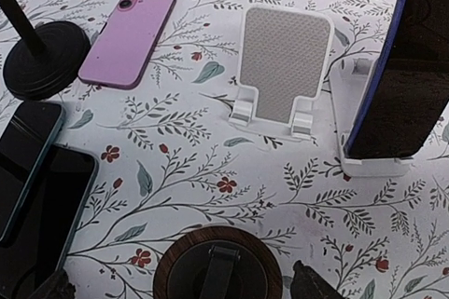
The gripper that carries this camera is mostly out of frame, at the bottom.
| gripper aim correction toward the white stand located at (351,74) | right by 16 cm / up by 2 cm |
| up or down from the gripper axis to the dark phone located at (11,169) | down |
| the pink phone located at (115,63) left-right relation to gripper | left |
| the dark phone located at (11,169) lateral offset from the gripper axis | left by 16 cm |
